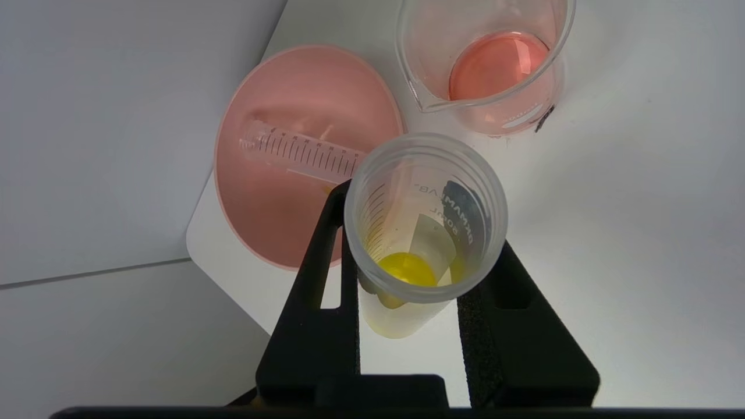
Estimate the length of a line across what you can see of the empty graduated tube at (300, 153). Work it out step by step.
Actual size ≈ 2.8 cm
Edges: (295, 172), (306, 136)
Apparent size = sqrt((306 - 295)^2 + (172 - 136)^2) = 38 px
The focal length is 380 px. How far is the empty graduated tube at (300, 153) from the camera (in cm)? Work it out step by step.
Distance from the camera = focal length * actual size / apparent size = 380 * 2.8 / 38 = 28.0 cm
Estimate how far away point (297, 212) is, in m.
0.310
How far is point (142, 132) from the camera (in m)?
0.299
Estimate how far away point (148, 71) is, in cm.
27.7
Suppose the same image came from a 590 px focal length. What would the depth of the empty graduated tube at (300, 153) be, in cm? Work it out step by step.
Distance from the camera = focal length * actual size / apparent size = 590 * 2.8 / 38 = 43.5 cm
